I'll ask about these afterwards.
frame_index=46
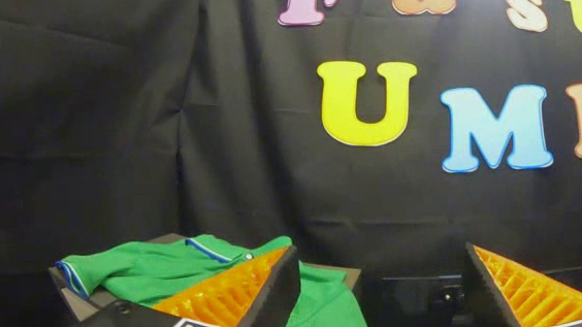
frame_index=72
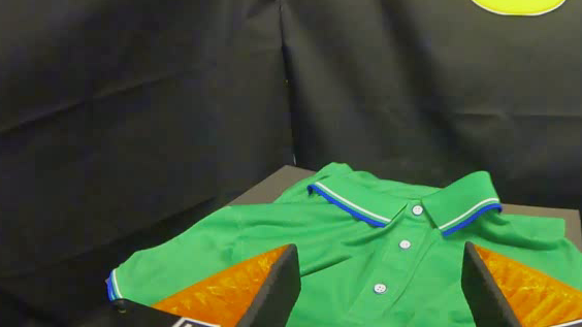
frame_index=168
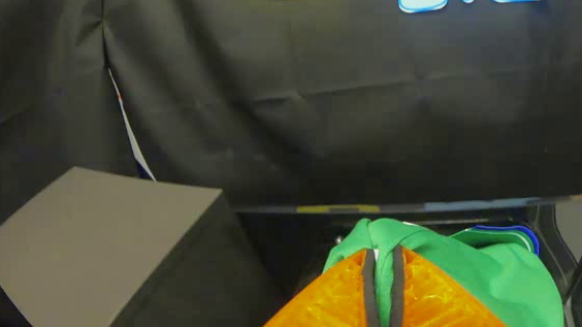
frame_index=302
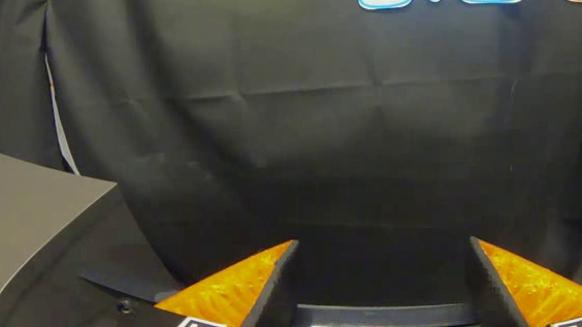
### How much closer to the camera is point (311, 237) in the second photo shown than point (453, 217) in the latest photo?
47.8 cm

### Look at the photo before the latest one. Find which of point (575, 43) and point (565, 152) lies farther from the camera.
Point (565, 152)

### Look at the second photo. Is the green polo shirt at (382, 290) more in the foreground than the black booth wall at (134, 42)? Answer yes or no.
Yes

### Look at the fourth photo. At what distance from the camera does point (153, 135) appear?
84.6 cm

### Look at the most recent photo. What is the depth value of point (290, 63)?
70.3 cm

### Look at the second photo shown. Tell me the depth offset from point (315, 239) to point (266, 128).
62.0 cm

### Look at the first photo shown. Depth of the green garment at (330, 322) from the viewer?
35.0 cm

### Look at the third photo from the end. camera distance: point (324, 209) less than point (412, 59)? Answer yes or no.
Yes

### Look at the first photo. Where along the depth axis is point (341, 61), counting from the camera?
109.0 cm

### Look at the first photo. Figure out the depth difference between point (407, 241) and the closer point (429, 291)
53.7 cm

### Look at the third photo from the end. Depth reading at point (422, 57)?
74.5 cm

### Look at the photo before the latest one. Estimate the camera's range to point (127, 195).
40.1 cm

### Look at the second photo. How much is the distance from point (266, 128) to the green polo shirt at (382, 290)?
72.2 cm

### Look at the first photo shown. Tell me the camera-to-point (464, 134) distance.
93.3 cm

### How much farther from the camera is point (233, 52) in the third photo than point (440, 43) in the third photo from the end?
15.3 cm

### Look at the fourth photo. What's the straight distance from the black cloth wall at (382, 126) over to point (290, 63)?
25.5 cm

